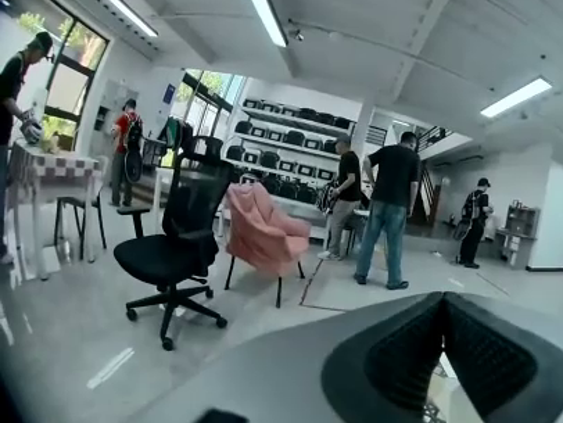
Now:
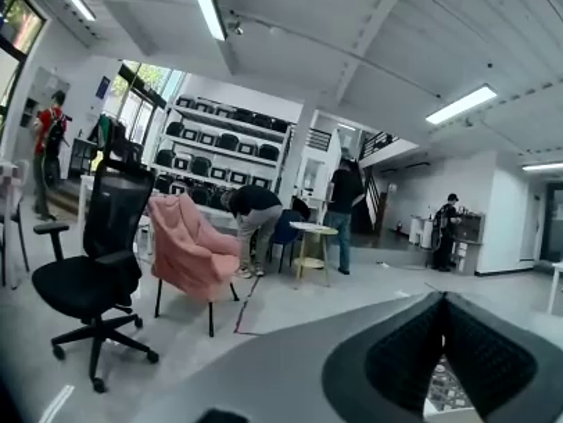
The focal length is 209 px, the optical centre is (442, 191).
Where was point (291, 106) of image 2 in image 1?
[351, 104]
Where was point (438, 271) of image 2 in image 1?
[490, 263]
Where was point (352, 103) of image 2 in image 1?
[409, 100]
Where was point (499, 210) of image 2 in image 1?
[554, 205]
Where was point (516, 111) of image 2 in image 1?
out of view
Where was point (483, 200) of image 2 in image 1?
[538, 194]
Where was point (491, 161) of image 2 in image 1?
[547, 154]
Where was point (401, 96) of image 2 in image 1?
[455, 91]
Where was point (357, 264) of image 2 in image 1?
[411, 252]
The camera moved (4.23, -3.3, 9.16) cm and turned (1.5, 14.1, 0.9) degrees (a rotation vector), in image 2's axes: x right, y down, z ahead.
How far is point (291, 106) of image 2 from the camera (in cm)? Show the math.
Same point in image 1: (351, 104)
Lens distortion: too large to triangulate
Depth ≈ 477.9 cm
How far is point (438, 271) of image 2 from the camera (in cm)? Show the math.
Same point in image 1: (490, 263)
Lens distortion: small
Corrected for the turn = (490, 263) rotated by (-1.5, -14.1, -0.9) degrees = (439, 267)
Parallax in y = 267 - 271 = -4 px, too small to triangulate
Depth ≈ 421.9 cm
